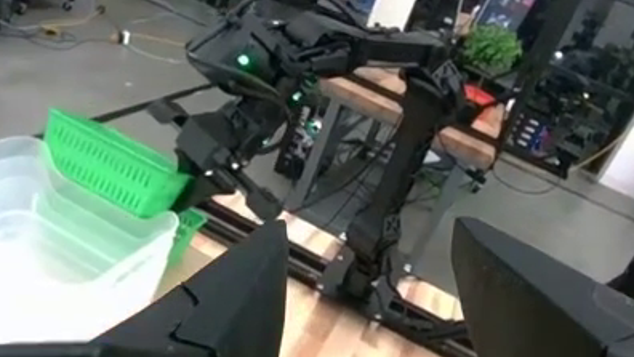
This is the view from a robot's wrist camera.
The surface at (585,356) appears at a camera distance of 0.2 ft.
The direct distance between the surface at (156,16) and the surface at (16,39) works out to 5.5 ft.
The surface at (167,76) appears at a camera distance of 13.1 ft.
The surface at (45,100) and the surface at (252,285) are 11.2 ft apart.
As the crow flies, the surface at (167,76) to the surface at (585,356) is 13.8 ft.
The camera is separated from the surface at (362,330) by 2.8 ft.
